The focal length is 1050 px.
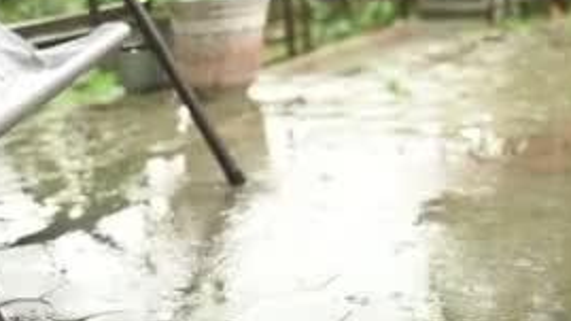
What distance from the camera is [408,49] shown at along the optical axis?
6.12m

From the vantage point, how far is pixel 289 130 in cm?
401

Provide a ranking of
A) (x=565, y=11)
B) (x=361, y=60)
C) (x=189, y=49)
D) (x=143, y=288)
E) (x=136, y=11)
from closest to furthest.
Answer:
(x=143, y=288) < (x=136, y=11) < (x=189, y=49) < (x=361, y=60) < (x=565, y=11)

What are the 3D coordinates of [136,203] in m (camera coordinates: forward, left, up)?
(3.10, 0.44, -0.13)

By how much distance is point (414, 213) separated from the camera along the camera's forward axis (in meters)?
2.83

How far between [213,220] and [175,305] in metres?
0.64

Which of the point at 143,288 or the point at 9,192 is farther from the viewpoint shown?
the point at 9,192

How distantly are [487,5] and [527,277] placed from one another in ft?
17.6

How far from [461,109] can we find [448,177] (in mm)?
1116

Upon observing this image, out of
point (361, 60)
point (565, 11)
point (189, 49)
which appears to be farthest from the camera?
point (565, 11)

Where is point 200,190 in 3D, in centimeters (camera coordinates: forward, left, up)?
(320, 26, -9)

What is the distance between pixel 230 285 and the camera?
2350mm

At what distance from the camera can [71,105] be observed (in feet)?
16.1

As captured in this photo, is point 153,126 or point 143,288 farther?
point 153,126

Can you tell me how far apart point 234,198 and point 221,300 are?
84 cm

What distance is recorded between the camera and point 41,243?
276cm

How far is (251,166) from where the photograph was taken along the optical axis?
3.46 meters

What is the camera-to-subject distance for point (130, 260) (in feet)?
8.42

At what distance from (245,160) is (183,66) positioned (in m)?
1.28

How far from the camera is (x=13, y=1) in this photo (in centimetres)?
557

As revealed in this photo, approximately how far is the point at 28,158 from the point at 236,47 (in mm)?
1296

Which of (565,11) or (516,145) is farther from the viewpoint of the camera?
(565,11)

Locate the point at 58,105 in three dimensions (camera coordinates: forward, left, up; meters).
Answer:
(4.92, 1.07, 0.26)
